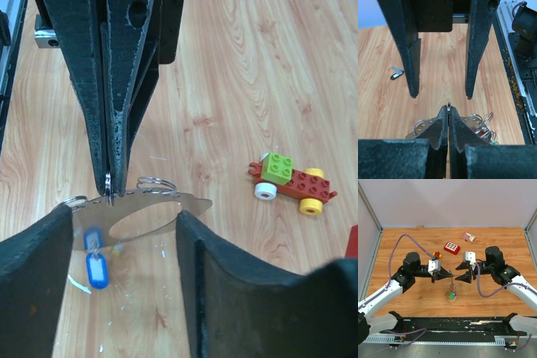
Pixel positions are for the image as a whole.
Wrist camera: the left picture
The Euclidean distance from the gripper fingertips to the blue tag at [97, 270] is 21.5cm.
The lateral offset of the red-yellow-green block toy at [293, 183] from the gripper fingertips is 21.1cm right.
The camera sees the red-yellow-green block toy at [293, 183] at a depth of 41.8cm.
